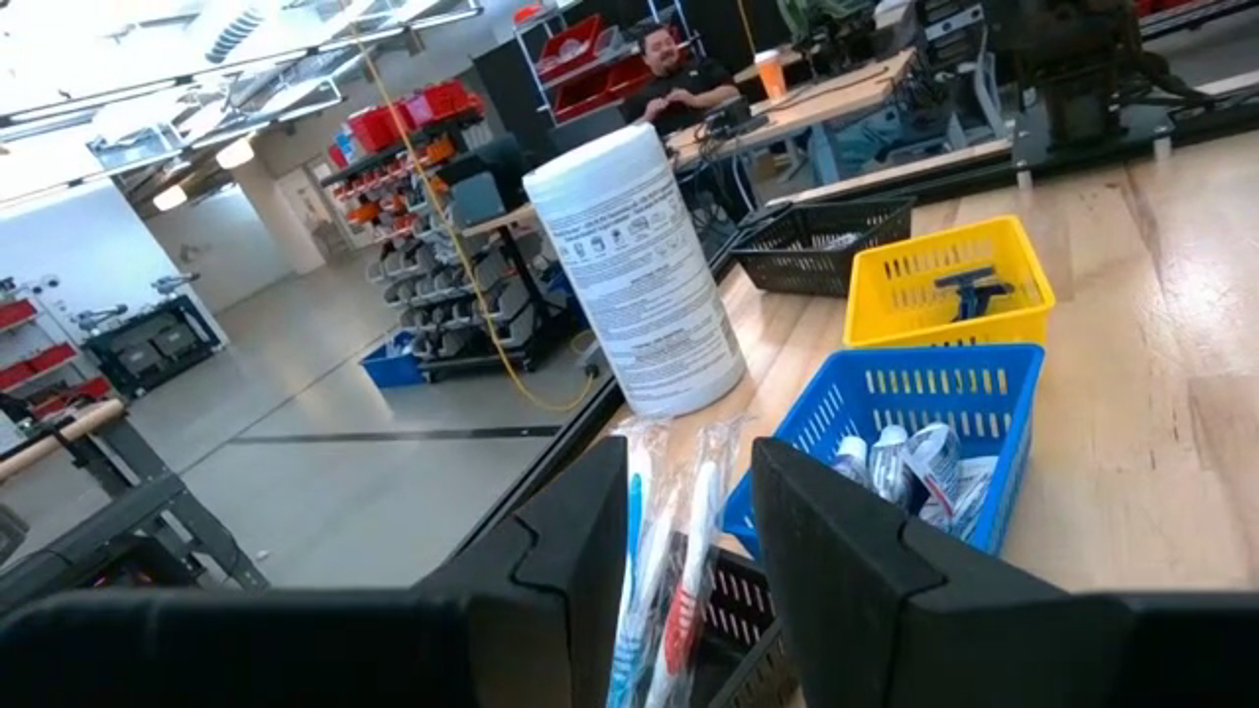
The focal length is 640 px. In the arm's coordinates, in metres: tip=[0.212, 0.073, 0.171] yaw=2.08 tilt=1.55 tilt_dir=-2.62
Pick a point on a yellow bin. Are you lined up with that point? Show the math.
Yellow bin: pixel (901, 311)
Going straight down, the gripper lands: below the image
Error right in the image ≈ 0.155 m
Error up in the image ≈ 0.384 m
Image right, in the arm's axes = (cos(yaw), sin(yaw)) = (cos(2.08), sin(2.08)) = (-0.487, 0.873)
Image up, in the arm's axes = (-sin(yaw), cos(yaw)) = (-0.873, -0.487)
Move = error right · image right + error up · image up = 0.155 · (-0.487, 0.873) + 0.384 · (-0.873, -0.487) = (-0.411, -0.052) m
Goal = tip + move = (0.212, 0.073) + (-0.411, -0.052) = (-0.199, 0.021) m
Distance to move = √((-0.411)² + (-0.052)²) = 0.414 m
Lined up (within 0.02 m)? 0.414 ≥ 0.02, so no
